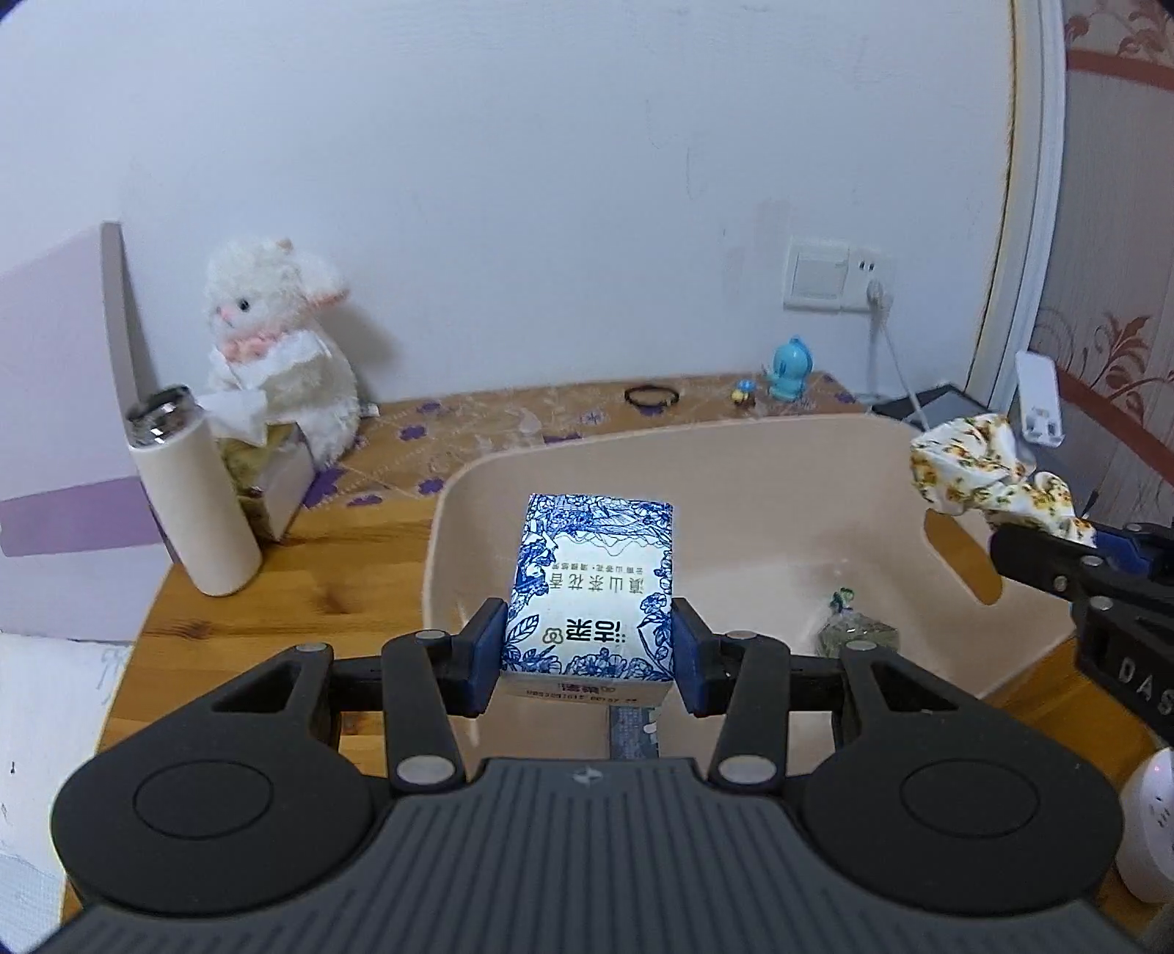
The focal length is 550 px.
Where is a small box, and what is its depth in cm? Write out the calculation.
Location: (588, 630)
Edge pixels: (512, 591), (669, 606)
Span in pixels = √((669 − 512)² + (606 − 591)²) = 158 px
Physical span ≈ 4.3 cm
Distance = focal length × physical span / span in pixels = 550 × 4.3 / 158 = 15.0 cm
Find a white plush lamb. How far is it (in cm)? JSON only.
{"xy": [266, 289], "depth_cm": 41.6}
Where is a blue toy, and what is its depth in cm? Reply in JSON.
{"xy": [792, 365], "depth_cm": 58.8}
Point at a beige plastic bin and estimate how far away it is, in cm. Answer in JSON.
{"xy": [789, 511], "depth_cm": 35.7}
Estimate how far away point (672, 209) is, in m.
0.545
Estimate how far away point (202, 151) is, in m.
0.392
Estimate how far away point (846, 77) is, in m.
0.467
